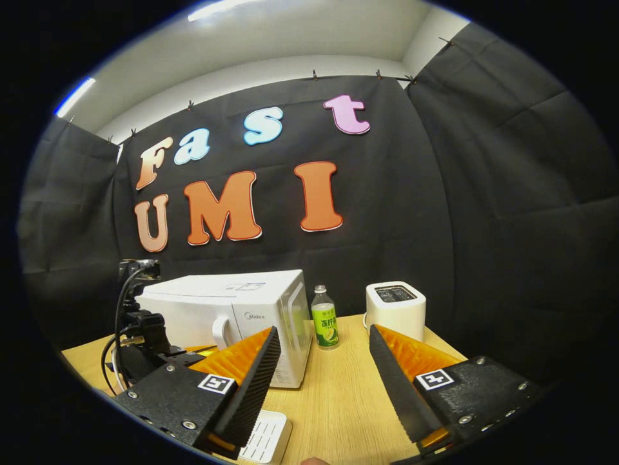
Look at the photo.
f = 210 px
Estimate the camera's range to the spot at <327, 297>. around 0.491 m
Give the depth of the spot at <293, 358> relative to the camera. around 0.298 m
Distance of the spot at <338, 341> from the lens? around 0.473 m
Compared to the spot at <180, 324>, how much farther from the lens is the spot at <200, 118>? around 0.476 m
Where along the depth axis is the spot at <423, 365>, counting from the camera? around 0.076 m
